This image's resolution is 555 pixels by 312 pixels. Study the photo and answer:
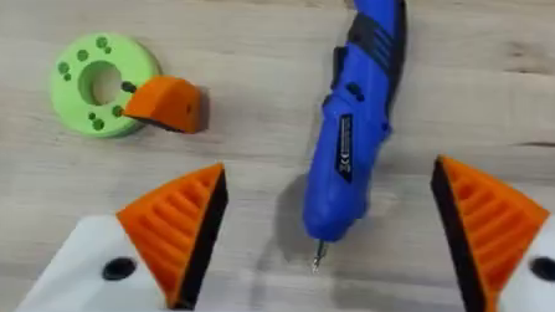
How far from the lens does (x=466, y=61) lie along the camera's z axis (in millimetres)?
369

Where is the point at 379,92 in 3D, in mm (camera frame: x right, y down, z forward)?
(78, -48, 340)

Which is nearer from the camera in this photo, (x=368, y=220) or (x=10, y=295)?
(x=368, y=220)

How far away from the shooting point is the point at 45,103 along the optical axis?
1.373 feet

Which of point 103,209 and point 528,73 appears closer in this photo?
point 528,73

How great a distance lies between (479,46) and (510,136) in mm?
80

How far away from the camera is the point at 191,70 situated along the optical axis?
0.40m

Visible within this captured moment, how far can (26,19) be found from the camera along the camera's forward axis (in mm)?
427

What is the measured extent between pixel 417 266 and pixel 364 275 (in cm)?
4.4

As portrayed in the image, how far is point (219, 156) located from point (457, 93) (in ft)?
0.68

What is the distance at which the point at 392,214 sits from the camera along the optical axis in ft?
1.21

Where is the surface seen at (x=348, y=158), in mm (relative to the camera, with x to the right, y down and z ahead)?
(53, 2, 333)

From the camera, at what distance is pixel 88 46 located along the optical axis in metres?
0.40

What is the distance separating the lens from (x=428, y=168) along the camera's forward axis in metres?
0.37

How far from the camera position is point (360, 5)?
354mm

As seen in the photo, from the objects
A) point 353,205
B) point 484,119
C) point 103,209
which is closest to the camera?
point 353,205

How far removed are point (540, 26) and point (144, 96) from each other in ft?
1.06

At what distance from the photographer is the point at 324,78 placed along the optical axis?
385 mm

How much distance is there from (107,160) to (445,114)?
0.953ft

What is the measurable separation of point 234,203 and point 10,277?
20.2 centimetres

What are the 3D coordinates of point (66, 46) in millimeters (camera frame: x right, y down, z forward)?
(-186, -97, 420)

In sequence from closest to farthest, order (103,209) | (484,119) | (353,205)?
(353,205)
(484,119)
(103,209)

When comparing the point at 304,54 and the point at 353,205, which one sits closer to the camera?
the point at 353,205
